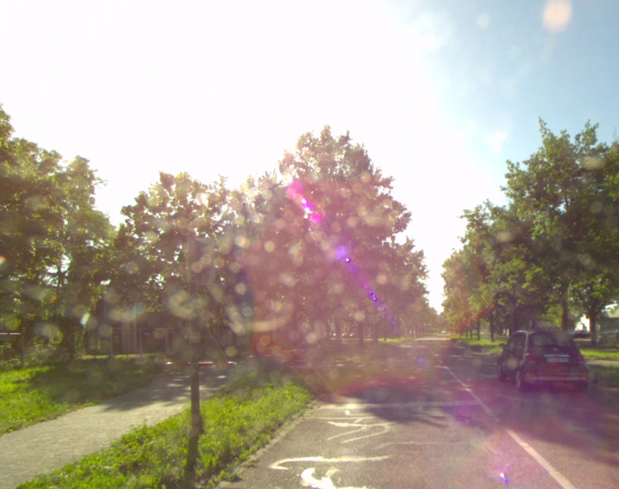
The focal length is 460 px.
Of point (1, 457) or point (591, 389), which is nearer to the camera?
point (1, 457)

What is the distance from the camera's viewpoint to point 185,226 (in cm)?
3137

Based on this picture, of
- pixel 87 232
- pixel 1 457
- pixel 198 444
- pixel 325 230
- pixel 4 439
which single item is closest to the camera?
pixel 198 444

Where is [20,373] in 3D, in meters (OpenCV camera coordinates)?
(-10.36, 4.96, 19.09)

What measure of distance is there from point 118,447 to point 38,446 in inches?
71.0

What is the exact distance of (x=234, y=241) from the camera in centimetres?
3373

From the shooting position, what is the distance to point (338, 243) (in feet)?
86.4

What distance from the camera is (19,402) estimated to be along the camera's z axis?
1172cm

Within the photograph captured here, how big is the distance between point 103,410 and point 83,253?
31.3 meters

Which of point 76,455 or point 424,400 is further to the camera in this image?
point 424,400

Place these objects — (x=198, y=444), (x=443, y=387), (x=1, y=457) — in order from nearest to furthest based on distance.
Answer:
(x=198, y=444) → (x=1, y=457) → (x=443, y=387)

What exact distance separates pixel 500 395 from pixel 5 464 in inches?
349

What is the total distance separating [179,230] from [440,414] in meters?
26.0

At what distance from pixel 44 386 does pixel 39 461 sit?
8709mm

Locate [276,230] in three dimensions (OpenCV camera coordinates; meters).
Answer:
(-1.72, -0.75, 31.29)

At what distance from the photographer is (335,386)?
13157mm

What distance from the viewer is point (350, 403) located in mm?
10132

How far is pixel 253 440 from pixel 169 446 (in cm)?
103

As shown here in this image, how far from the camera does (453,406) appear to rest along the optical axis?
8.69 m

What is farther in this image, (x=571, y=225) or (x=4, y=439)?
(x=571, y=225)

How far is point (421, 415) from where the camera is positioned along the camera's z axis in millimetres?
8151

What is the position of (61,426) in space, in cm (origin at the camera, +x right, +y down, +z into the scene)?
(-435, 335, 898)

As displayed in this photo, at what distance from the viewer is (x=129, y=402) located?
11.6 m
